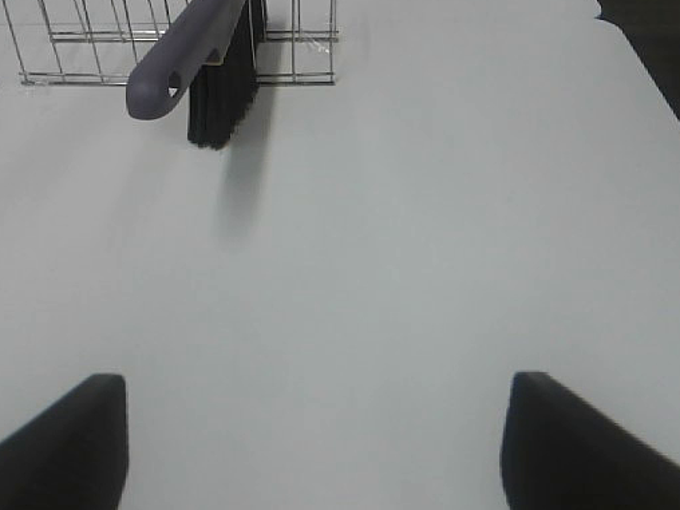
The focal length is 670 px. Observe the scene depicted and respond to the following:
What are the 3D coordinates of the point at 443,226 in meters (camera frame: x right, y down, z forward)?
(0.077, -0.021, 0.499)

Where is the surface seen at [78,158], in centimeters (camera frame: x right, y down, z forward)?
(-22.0, -8.1, 55.6)

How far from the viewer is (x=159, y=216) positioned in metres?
0.509

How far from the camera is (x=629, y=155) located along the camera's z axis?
21.76 inches

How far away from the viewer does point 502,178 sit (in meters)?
0.535

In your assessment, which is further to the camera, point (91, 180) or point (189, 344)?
point (91, 180)

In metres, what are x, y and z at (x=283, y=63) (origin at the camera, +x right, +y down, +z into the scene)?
(-0.056, -0.187, 0.651)

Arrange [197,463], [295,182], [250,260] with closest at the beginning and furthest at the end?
[197,463]
[250,260]
[295,182]

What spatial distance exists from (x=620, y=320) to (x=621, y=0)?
2317 millimetres

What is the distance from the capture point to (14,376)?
0.414 m

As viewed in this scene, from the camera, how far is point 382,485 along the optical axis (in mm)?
368

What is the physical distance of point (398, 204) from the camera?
51.6 centimetres

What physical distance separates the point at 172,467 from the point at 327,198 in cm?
23.5

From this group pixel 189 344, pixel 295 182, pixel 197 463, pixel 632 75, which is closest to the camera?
pixel 197 463

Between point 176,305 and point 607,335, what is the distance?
0.281 metres

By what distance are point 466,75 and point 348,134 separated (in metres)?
0.141

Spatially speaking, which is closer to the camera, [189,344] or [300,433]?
[300,433]

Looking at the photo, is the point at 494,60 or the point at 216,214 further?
the point at 494,60

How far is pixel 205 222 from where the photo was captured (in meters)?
0.504

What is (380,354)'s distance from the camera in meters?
0.424

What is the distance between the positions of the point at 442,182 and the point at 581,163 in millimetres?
114

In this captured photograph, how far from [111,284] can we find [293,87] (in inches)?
10.49

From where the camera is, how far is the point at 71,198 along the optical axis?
0.523 m
